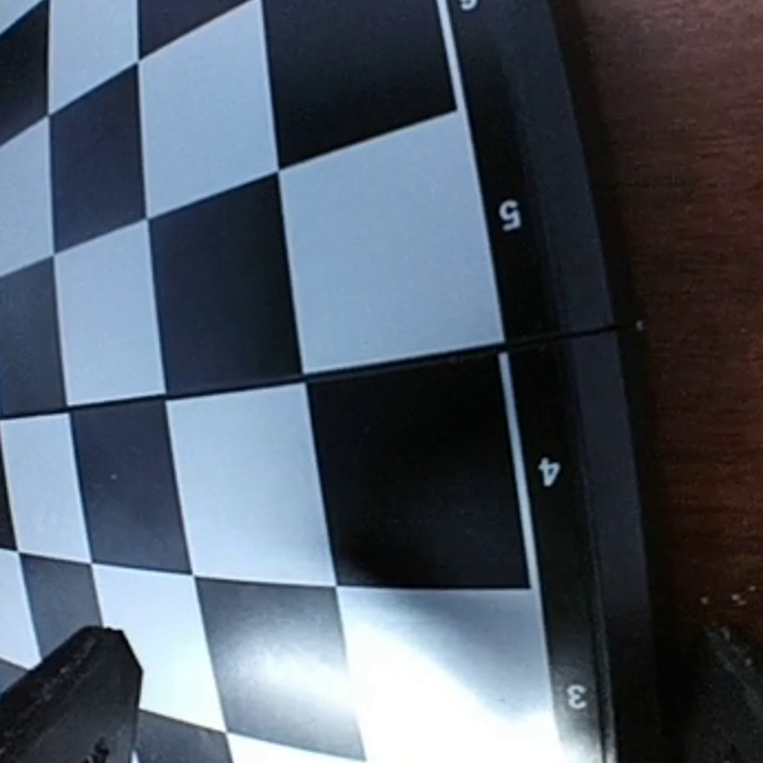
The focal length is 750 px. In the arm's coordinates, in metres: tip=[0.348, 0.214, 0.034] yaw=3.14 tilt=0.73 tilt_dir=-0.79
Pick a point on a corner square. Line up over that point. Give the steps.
Corner square: pixel (414, 439)
Where the gripper would land: (446, 657)
Offset right in the image ~ -0.004 m
Offset up in the image ~ 0.033 m
Image right, in the arm's axes = (cos(yaw), sin(yaw)) = (cos(3.14), sin(3.14)) = (-1.000, 0.002)
Image up, in the arm's axes = (-sin(yaw), cos(yaw)) = (-0.002, -1.000)
Move = offset right * image right + offset up * image up = -0.004 * (-1.000, 0.002) + 0.033 * (-0.002, -1.000) = (0.004, -0.033) m
Target = tip + move = (0.348, 0.214) + (0.004, -0.033) = (0.352, 0.181) m
Length of the move = sqrt(0.004**2 + (-0.033)**2) = 0.033 m
Lined up before the move (within 0.02 m)? 0.033 >= 0.02, so no
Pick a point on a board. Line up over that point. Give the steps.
Board: pixel (237, 335)
Where the gripper would land: (446, 657)
Offset right in the image ~ -0.037 m
Offset up in the image ~ 0.048 m
Image right, in the arm's axes = (cos(yaw), sin(yaw)) = (cos(3.14), sin(3.14)) = (-1.000, 0.002)
Image up, in the arm's axes = (-sin(yaw), cos(yaw)) = (-0.002, -1.000)
Move = offset right * image right + offset up * image up = -0.037 * (-1.000, 0.002) + 0.048 * (-0.002, -1.000) = (0.037, -0.048) m
Target = tip + move = (0.348, 0.214) + (0.037, -0.048) = (0.385, 0.166) m
Length of the move = sqrt(0.037**2 + (-0.048)**2) = 0.061 m
Lined up before the move (within 0.02 m)? 0.061 >= 0.02, so no
